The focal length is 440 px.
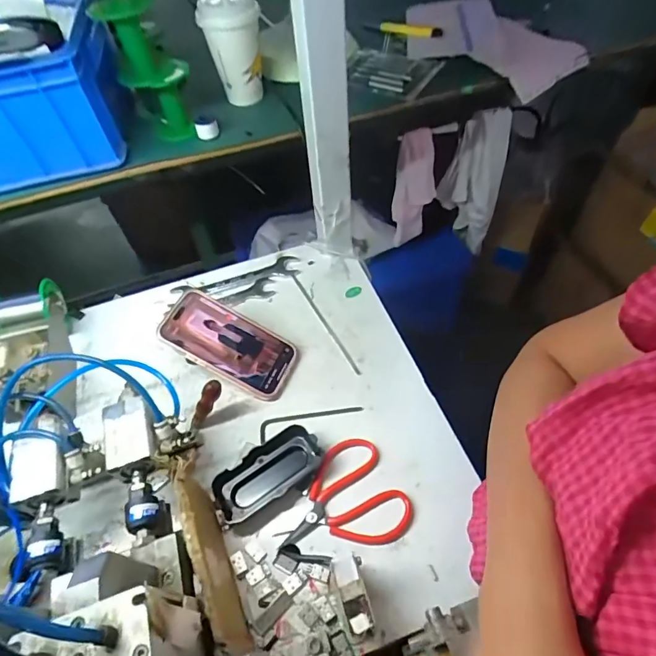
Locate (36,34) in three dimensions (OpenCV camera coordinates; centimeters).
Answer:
(-27.7, -27.8, 41.5)

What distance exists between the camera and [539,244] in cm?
113.2

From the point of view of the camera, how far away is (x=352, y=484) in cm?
43.6

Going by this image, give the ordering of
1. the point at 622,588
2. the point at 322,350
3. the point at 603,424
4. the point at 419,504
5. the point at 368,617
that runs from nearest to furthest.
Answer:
the point at 622,588, the point at 603,424, the point at 368,617, the point at 419,504, the point at 322,350

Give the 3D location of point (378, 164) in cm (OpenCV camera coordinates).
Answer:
(11.5, -37.2, 99.3)

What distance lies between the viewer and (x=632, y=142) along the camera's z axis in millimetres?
902

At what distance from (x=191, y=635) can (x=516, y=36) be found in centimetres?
80.2

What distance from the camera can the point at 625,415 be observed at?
24.3 centimetres

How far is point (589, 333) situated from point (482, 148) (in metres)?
0.706

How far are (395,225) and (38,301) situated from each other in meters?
0.733

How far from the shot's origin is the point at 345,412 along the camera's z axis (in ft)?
1.586

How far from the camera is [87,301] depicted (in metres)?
1.291

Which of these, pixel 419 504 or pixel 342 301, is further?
pixel 342 301

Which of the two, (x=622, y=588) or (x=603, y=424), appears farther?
(x=603, y=424)

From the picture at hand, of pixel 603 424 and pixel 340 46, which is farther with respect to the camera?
pixel 340 46

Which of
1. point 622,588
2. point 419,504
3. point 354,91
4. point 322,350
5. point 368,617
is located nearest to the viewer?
point 622,588

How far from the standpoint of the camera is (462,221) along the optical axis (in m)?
1.046

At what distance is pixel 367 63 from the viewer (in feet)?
2.061

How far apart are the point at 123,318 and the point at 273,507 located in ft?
1.094

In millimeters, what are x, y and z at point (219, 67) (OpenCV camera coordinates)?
(-146, -350, 587)

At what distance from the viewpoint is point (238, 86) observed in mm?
588

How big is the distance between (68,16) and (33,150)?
0.199 meters

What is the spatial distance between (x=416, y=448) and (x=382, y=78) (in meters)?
0.504
